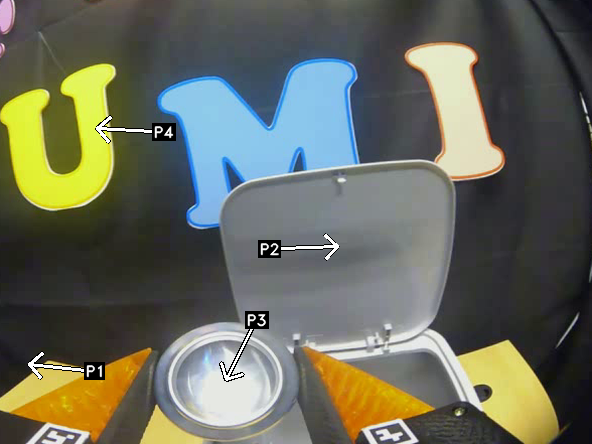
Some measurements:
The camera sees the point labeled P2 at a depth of 10 inches.
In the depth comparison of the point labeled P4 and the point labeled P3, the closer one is the point labeled P3.
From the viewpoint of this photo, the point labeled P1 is 22 inches away.
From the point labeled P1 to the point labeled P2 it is 35 inches.
